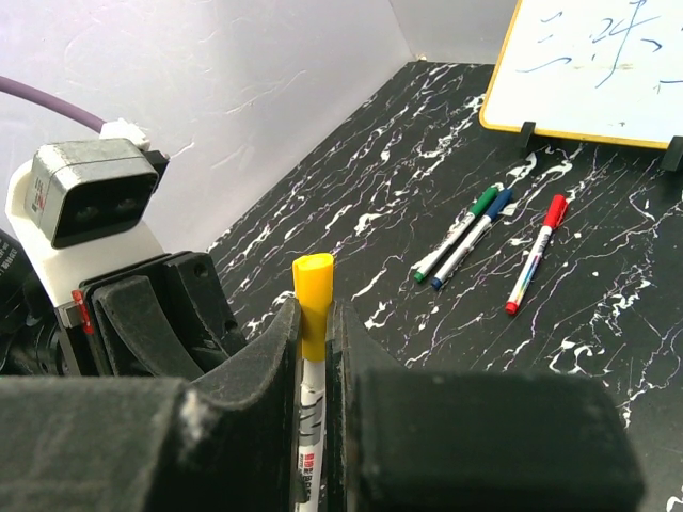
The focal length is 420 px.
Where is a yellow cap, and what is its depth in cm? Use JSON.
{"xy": [314, 269], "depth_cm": 13.7}
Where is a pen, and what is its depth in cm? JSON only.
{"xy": [558, 207], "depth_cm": 41.8}
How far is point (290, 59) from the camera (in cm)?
71.9
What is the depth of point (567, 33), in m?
0.463
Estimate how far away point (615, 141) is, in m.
0.414
